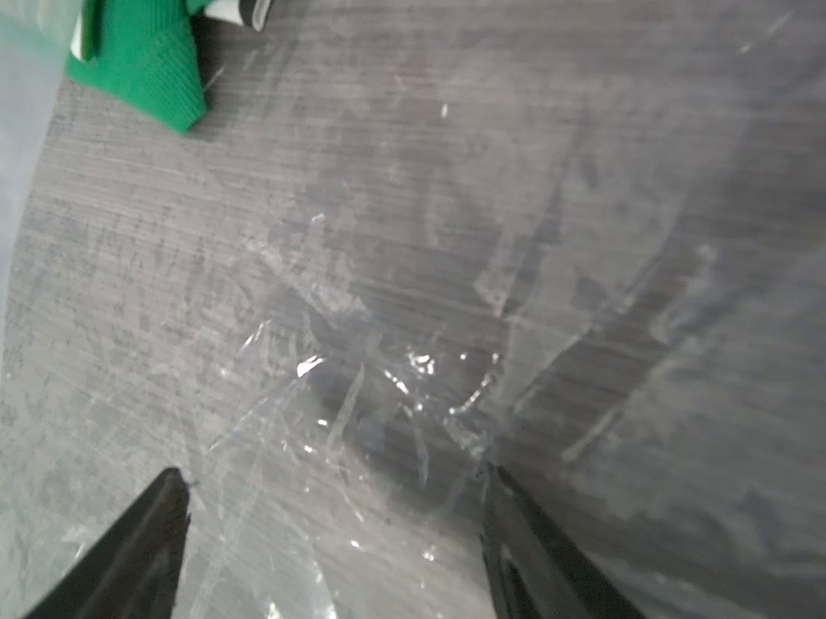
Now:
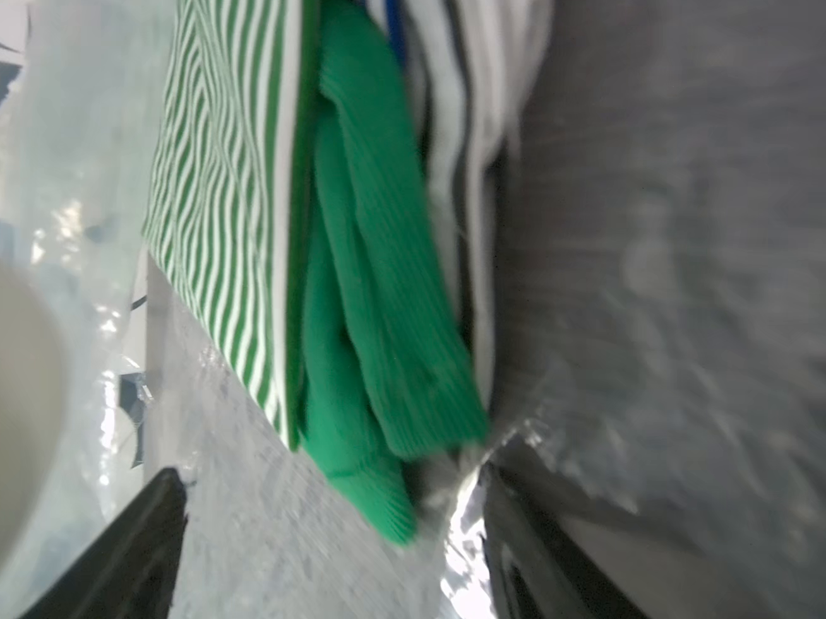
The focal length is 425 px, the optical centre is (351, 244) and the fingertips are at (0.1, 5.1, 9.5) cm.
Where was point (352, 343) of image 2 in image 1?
out of view
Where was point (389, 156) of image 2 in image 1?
out of view
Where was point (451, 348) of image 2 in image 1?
out of view
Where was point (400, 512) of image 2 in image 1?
[192, 91]
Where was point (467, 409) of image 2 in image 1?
out of view
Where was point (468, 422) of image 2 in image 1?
out of view
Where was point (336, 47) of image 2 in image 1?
out of view
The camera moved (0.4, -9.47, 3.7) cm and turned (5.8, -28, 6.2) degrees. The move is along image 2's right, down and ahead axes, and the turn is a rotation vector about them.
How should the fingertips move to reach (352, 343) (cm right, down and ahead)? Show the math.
Match in image 1: out of view, so can't triangulate
Depth by eye ~ 9.4 cm
Right of the camera = (x - centre x) * depth / focal length = (352 - 351) * 9.4 / 425 = 0.0 cm
Down from the camera = (y - centre y) * depth / focal length = (343 - 244) * 9.4 / 425 = 2.2 cm
From the fingertips = (right, down, depth) - fingertips = (0.0, 2.2, 9.4) - (0.1, 5.1, 9.5) = (-0.1, -2.9, -0.1) cm
Would the fingertips close on that exact spot? no
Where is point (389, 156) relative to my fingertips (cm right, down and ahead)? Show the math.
Match in image 1: out of view, so can't triangulate
Depth by eye ~ 8.4 cm
Right of the camera ~ 0.8 cm
Down from the camera ~ -1.6 cm
From the fingertips = (right, down, depth) - fingertips = (0.8, -1.6, 8.4) - (0.1, 5.1, 9.5) = (0.7, -6.7, -1.1) cm
Would the fingertips close on that exact spot? no
